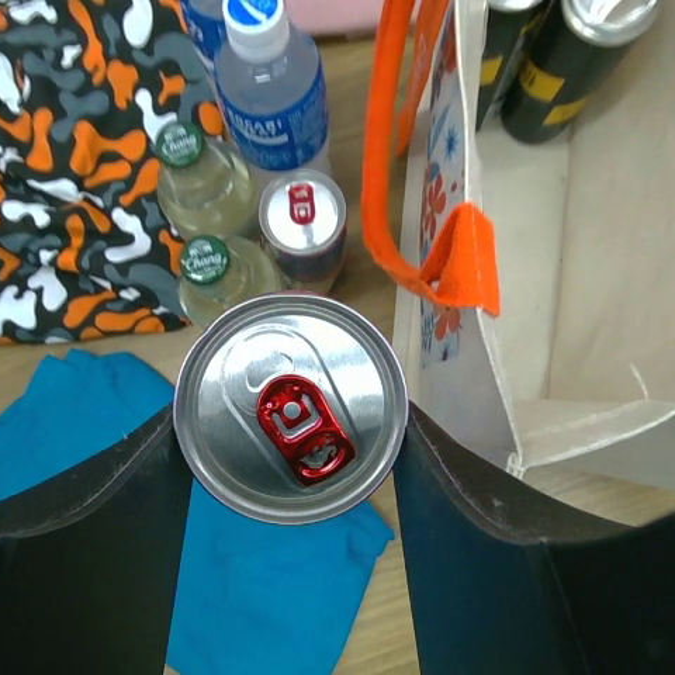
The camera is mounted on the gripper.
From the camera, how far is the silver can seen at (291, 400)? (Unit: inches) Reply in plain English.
The camera sees the silver can seen at (291, 400) at a depth of 4.9 in.
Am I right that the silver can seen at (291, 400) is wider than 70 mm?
No.
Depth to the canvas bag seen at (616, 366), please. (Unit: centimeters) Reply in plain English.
Measured from the camera, the canvas bag seen at (616, 366) is 35.2 cm away.
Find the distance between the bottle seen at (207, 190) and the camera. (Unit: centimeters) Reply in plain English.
The range from the camera to the bottle seen at (207, 190) is 32.9 cm.
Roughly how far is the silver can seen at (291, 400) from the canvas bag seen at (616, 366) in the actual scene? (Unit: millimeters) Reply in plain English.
The straight-line distance between the silver can seen at (291, 400) and the canvas bag seen at (616, 366) is 302 mm.
